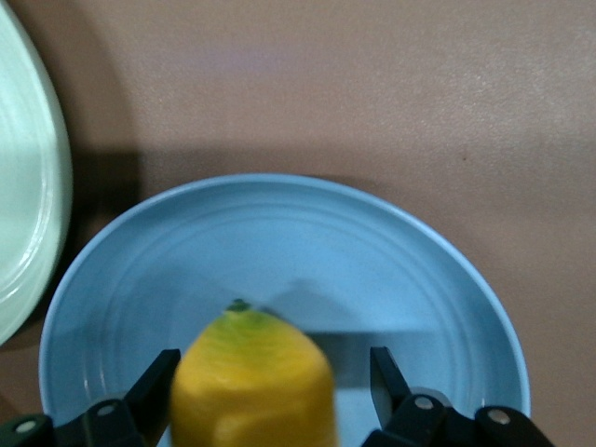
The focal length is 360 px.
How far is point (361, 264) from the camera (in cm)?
13.9
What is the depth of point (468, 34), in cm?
12.8
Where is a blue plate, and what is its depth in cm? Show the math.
Position in the image: (318, 251)
Edges: (56, 289), (511, 326)
Size in pixels = √((511 − 56)² + (326 − 289)²) = 457 px
True size ≈ 16.2 cm
Distance = focal length × true size / size in pixels = 360 × 16.2 / 457 = 12.8 cm
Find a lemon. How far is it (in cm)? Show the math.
Position in the image: (253, 382)
Edges: (175, 373), (331, 373)
Size in pixels = 331 − 175 = 156 px
True size ≈ 5.1 cm
Distance = focal length × true size / size in pixels = 360 × 5.1 / 156 = 11.8 cm
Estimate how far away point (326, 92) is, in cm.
13.7
